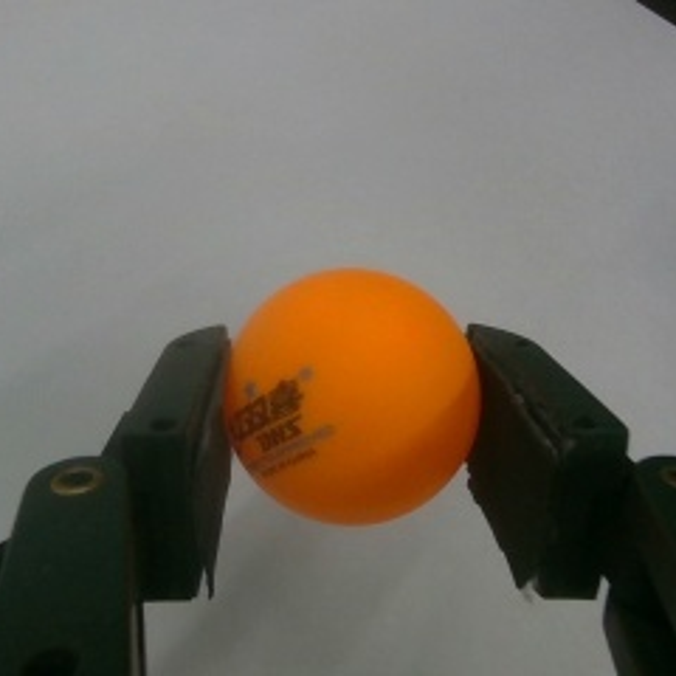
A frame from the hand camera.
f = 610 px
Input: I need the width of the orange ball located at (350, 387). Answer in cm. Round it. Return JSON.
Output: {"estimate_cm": 3}
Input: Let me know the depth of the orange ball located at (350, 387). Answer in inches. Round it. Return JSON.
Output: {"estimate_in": 3}
